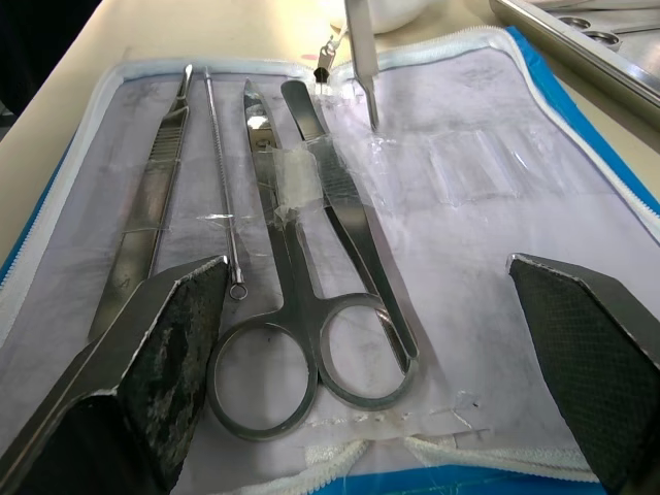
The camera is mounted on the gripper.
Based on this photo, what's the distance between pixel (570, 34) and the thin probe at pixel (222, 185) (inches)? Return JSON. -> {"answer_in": 6.4}
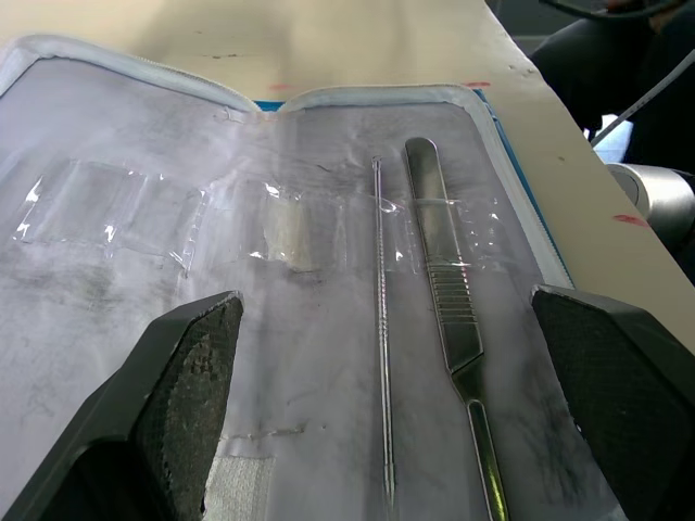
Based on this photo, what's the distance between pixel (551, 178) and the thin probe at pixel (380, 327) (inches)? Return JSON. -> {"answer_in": 3.7}
